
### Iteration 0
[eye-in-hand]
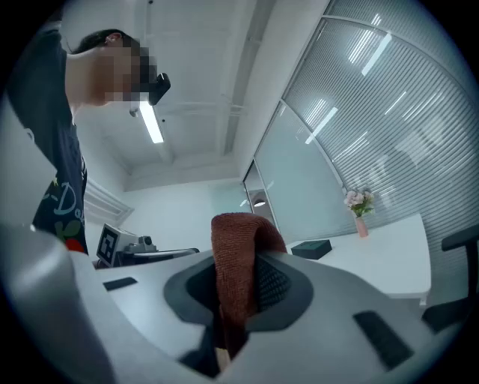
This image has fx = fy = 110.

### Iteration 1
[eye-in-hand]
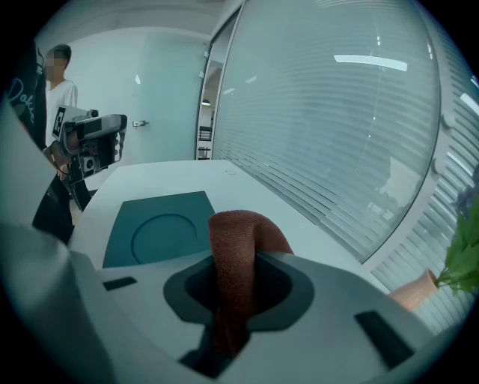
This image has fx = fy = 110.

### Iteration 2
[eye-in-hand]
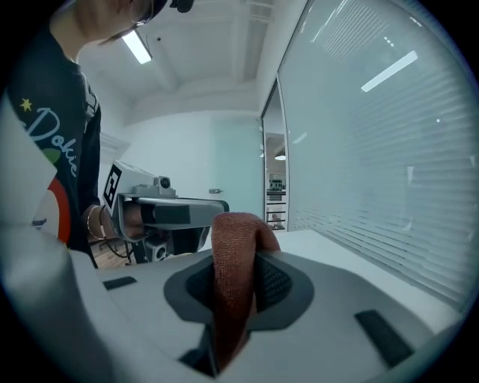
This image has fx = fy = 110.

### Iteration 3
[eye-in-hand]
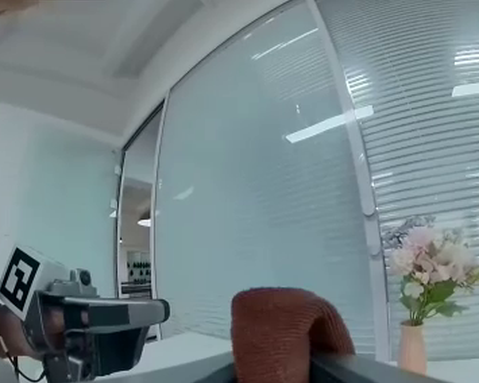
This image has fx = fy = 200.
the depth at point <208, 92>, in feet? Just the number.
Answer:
3.7
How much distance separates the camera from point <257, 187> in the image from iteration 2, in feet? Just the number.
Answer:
6.2
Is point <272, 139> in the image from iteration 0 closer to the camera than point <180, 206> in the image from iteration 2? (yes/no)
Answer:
No.
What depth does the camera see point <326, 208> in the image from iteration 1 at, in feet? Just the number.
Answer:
0.9
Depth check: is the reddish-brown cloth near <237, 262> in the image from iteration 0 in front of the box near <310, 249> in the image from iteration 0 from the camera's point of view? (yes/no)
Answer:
Yes.
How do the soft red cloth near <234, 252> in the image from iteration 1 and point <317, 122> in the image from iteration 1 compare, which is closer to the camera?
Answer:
soft red cloth near <234, 252> in the image from iteration 1
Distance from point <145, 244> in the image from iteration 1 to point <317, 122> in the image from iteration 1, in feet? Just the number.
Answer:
1.5
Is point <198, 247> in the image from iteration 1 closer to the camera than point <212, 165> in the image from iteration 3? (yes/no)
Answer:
Yes.
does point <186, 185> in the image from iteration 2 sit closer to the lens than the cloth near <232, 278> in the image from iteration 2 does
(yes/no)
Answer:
No.
